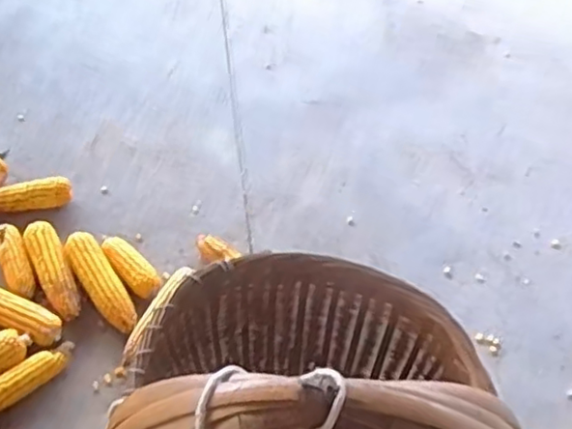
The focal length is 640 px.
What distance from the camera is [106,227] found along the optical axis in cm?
108.6

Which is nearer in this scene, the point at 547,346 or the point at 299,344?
the point at 299,344

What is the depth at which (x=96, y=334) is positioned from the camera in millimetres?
942

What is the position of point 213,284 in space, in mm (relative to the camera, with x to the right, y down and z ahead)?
(-91, 85, 791)

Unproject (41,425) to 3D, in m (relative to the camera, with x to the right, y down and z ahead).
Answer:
(-0.338, 0.290, 0.871)

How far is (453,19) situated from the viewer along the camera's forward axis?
5.637 feet

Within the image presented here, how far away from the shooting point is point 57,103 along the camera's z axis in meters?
1.285

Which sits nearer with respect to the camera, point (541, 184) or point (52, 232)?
point (52, 232)

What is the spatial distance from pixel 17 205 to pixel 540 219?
0.954 metres

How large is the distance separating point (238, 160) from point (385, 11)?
0.742m

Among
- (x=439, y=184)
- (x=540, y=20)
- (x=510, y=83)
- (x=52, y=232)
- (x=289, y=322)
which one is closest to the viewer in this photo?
(x=289, y=322)

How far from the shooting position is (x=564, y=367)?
1.069 meters

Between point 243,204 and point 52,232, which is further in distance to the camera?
point 243,204

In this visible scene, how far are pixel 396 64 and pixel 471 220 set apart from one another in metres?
0.481

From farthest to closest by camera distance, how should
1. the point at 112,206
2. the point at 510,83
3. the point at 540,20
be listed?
the point at 540,20 > the point at 510,83 > the point at 112,206

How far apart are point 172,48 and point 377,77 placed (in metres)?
0.486

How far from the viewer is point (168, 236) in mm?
1102

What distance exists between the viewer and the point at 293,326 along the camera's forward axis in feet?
2.853

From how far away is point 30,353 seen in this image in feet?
2.932

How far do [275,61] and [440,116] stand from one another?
391mm

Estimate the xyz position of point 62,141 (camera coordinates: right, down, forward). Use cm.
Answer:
(-44.7, -14.4, 121.6)

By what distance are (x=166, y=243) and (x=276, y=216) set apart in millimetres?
208

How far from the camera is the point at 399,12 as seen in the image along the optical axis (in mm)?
1721
